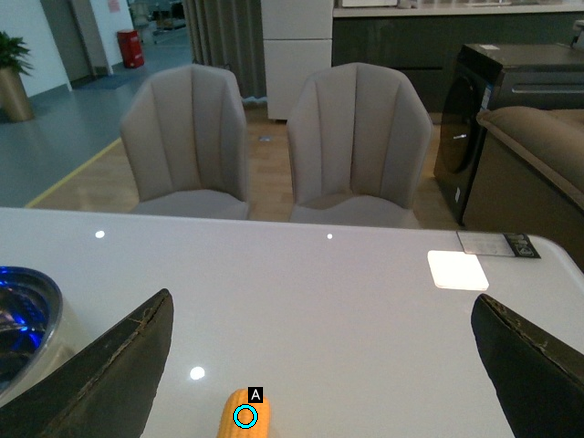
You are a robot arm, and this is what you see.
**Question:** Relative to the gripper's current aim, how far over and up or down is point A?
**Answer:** Left by 5.6 cm; down by 28.3 cm

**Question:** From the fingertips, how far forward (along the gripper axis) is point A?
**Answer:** 14.2 cm

